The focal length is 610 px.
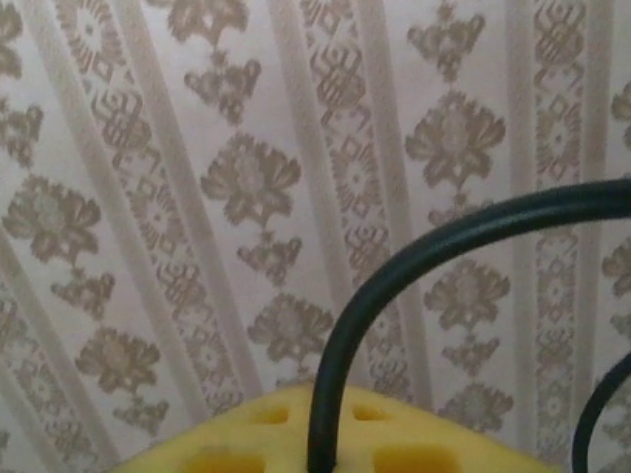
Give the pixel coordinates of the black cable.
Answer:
(617, 193)

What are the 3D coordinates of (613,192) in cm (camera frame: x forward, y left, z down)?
(5.7, -2.8, -0.4)

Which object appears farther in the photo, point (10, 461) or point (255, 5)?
point (10, 461)

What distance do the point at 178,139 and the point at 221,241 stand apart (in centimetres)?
8.4

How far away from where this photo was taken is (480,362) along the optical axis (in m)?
0.52

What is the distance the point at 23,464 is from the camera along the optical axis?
1.799 ft

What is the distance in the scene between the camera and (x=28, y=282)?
444 mm

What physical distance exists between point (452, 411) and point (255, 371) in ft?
0.60

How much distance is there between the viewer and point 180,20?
1.143 ft

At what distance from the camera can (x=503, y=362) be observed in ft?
1.72

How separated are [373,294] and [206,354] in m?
0.44

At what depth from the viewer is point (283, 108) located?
0.38m

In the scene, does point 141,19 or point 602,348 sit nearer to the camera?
point 141,19

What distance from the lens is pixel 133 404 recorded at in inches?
20.42

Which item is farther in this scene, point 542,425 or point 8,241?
point 542,425

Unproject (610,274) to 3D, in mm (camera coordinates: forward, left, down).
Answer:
(478, -232, 29)

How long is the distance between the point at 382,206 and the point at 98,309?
22.8 cm

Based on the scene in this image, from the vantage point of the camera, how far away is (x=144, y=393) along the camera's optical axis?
0.51 meters
